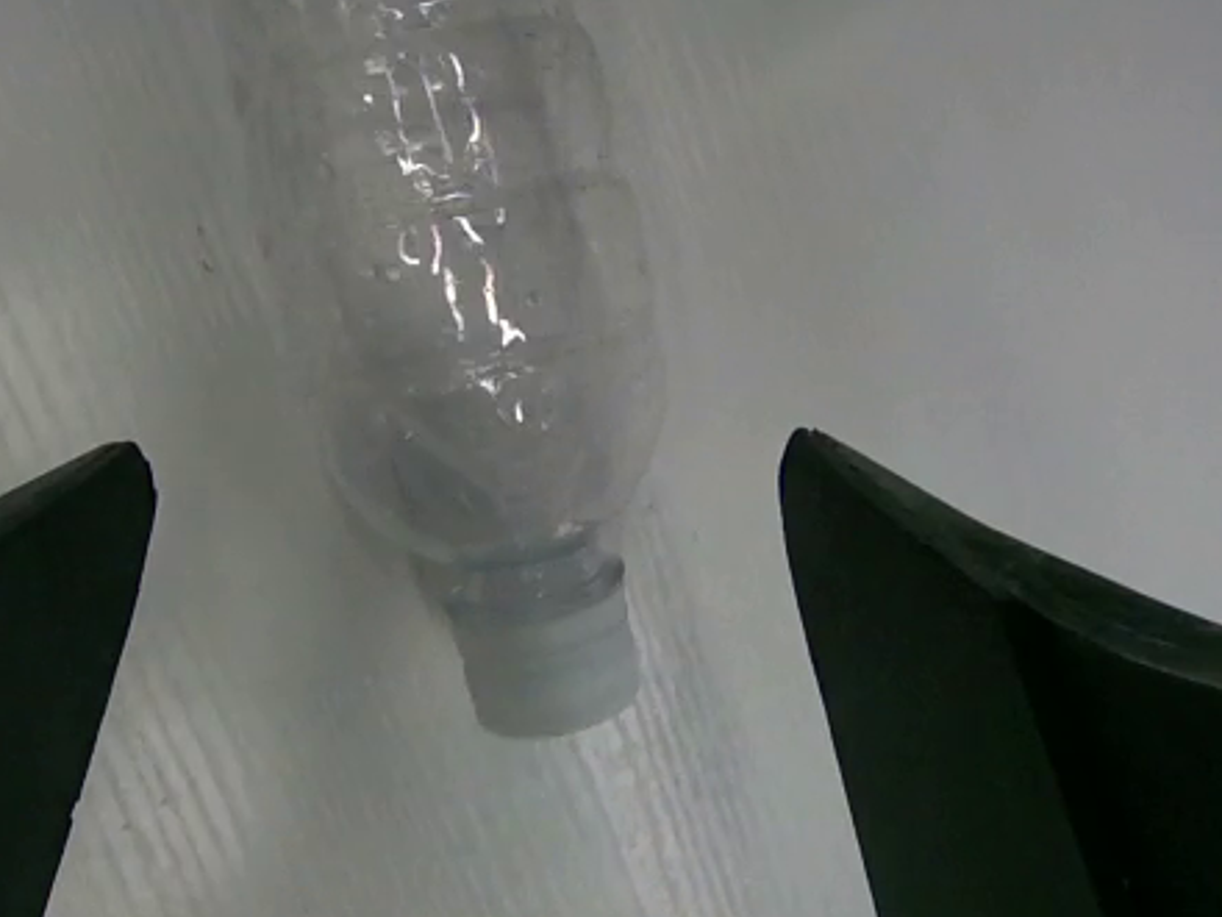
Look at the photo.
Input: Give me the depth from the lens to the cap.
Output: 22.6 centimetres.
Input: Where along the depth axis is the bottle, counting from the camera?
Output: 18.2 centimetres.
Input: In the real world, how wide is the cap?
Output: 2.4 centimetres.
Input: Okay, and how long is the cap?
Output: 3.5 centimetres.
